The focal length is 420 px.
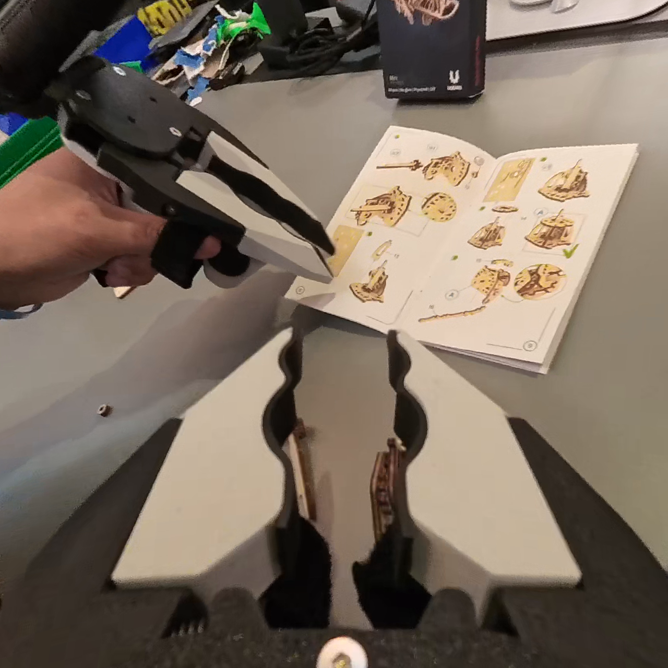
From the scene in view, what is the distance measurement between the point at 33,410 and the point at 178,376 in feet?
0.563

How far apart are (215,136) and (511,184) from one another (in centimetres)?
19.3

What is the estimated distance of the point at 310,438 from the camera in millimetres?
243

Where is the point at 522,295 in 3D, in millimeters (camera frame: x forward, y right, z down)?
(236, 107, -21)

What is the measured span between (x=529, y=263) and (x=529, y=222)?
34 millimetres

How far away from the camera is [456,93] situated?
14.70 inches

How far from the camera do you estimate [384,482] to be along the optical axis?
7.17 inches

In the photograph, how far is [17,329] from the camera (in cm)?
51.4

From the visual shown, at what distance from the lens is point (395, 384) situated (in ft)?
0.429

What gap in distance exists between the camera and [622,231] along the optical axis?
0.771 ft

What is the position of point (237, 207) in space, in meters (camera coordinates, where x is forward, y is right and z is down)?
(0.242, -0.052, -0.068)

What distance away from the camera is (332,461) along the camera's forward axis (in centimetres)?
22.8

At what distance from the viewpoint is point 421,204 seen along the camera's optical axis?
0.974 ft

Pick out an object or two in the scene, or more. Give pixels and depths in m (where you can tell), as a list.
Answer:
- booklet [473,243]: 0.274 m
- axle [302,471]
- small nut [103,410]: 0.343 m
